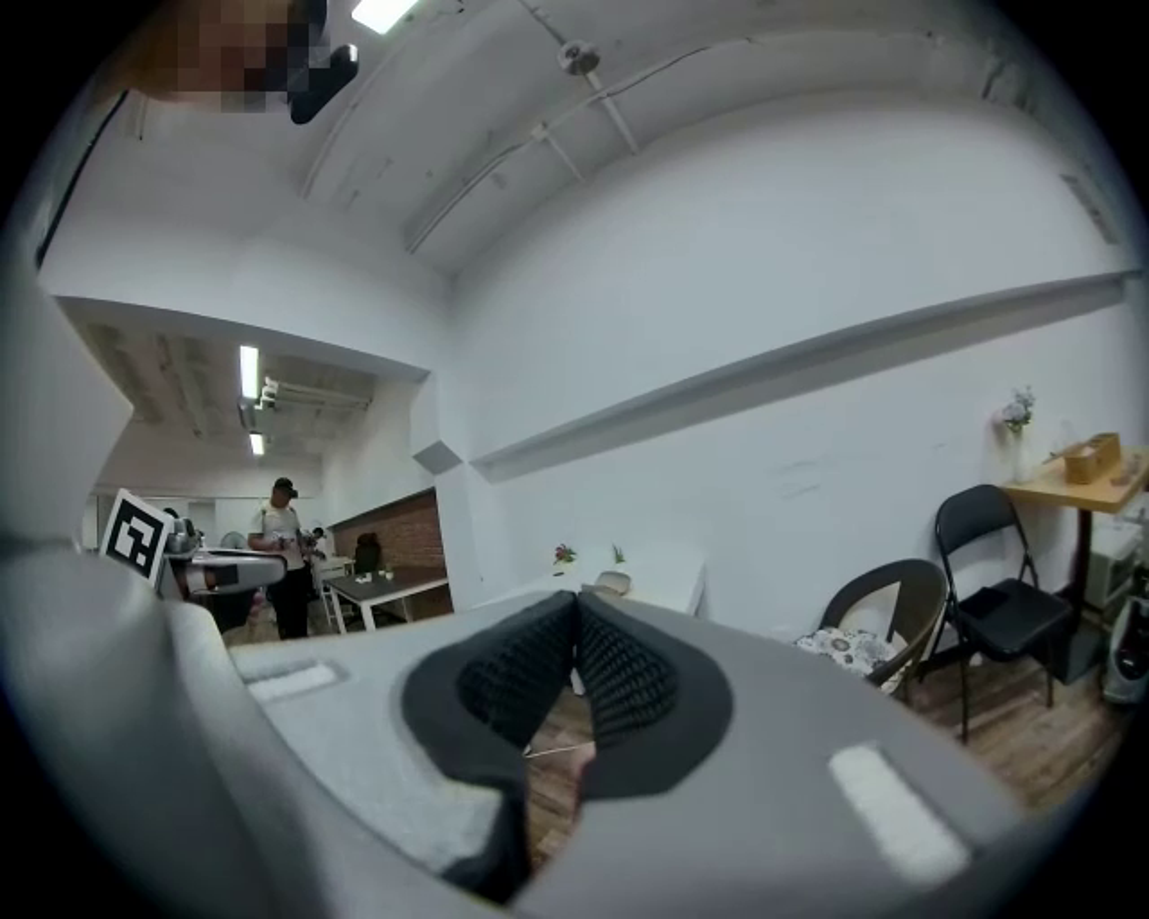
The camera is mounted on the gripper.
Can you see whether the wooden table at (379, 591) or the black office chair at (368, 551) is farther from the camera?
The black office chair.
